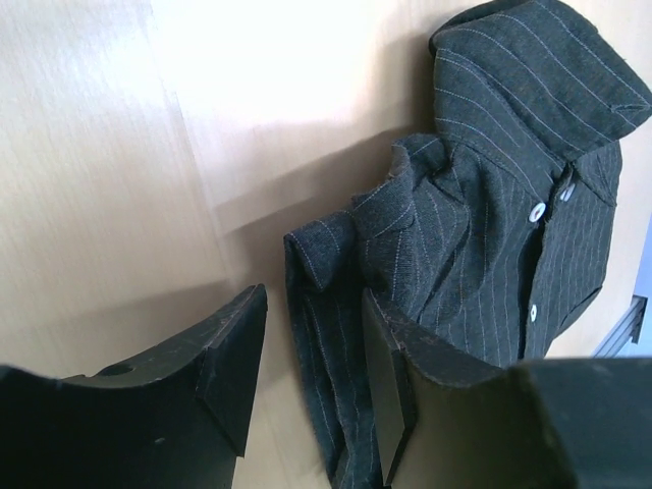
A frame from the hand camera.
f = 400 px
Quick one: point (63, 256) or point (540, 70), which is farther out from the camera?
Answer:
Point (540, 70).
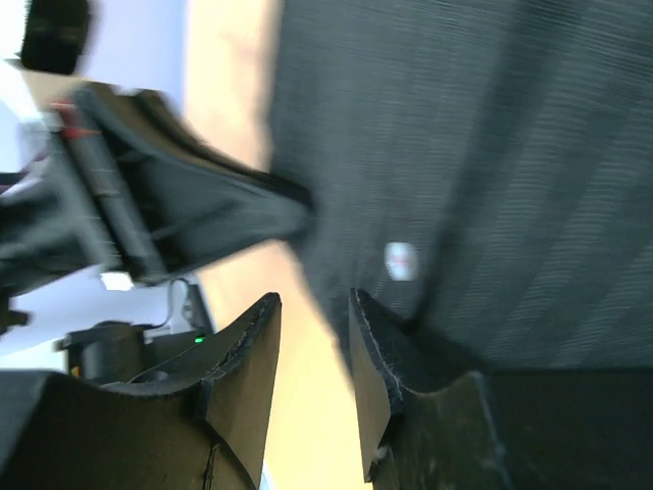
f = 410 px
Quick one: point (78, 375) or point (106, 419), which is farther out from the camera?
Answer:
Point (78, 375).
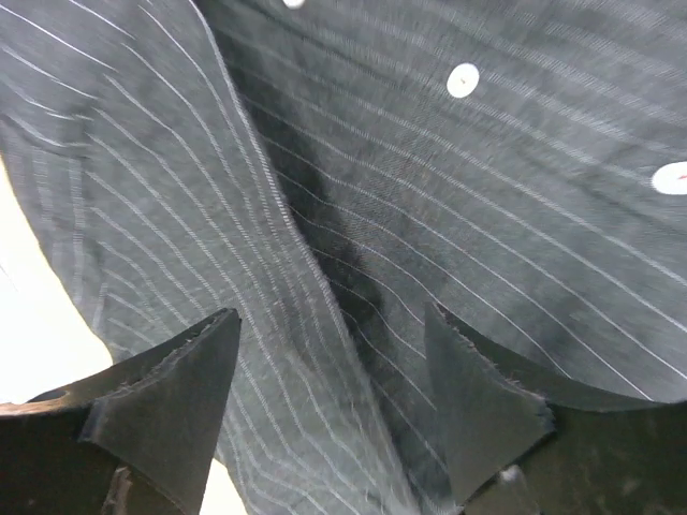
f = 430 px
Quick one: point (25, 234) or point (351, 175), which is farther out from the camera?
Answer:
Point (25, 234).
